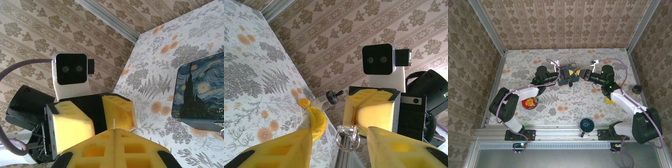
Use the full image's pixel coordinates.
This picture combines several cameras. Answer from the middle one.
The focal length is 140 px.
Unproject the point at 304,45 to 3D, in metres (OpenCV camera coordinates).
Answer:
(-0.159, -0.192, 0.672)

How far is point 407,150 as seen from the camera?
0.068m

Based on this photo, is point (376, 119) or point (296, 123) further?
point (296, 123)

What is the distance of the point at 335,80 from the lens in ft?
2.233

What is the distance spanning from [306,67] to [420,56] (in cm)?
53.3

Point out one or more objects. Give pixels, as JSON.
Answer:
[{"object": "key", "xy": [347, 129]}]

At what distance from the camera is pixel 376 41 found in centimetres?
61.5

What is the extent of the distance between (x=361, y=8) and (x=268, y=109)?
0.547 meters

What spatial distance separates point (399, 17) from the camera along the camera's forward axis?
581mm

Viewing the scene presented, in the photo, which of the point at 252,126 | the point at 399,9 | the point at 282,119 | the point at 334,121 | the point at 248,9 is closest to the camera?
the point at 252,126

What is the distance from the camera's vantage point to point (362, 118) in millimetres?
114

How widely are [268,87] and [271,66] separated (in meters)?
0.102

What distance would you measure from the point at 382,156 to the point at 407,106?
0.129 metres

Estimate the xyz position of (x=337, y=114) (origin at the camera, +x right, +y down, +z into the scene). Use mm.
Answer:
(0, 157, 713)

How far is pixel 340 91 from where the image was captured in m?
0.553

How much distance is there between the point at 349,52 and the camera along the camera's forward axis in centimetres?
64.3

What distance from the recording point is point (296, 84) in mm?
569

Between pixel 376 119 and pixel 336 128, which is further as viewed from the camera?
pixel 336 128
